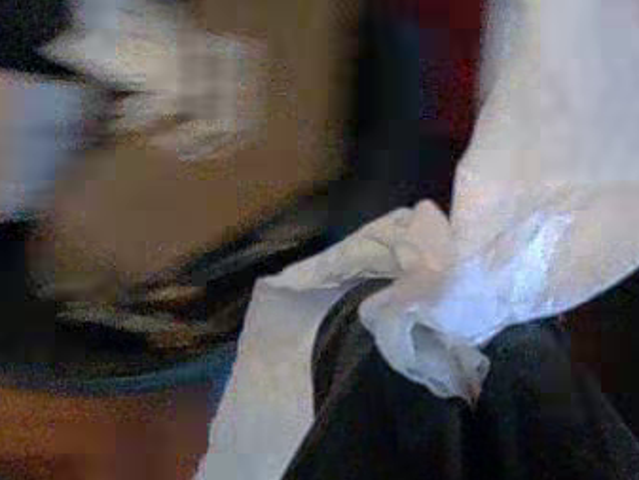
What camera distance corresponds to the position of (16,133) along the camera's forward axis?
1.599 ft

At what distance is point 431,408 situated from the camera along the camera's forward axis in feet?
0.216

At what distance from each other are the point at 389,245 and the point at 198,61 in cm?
39.5

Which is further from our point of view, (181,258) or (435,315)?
(181,258)

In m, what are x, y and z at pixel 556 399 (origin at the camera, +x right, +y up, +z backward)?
(0.021, -0.014, -0.065)

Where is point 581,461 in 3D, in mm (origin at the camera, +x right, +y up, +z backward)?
(21, -18, -60)

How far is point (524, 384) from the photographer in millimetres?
66

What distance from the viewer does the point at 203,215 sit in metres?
0.440

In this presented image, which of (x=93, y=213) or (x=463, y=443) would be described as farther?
(x=93, y=213)

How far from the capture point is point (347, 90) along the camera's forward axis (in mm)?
423

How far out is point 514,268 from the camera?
75mm

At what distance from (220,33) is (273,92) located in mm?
80

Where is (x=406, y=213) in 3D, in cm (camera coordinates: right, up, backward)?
(1.1, 0.3, -9.6)

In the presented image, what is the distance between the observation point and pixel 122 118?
1.572ft

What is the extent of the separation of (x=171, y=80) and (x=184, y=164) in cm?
5.5

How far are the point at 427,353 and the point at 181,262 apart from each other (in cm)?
38.1

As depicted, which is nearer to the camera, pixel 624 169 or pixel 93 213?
pixel 624 169

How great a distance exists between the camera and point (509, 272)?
0.075 m

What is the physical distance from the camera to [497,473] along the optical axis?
0.062 meters

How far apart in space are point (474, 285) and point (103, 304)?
40.2 cm

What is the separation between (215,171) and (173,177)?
0.082ft
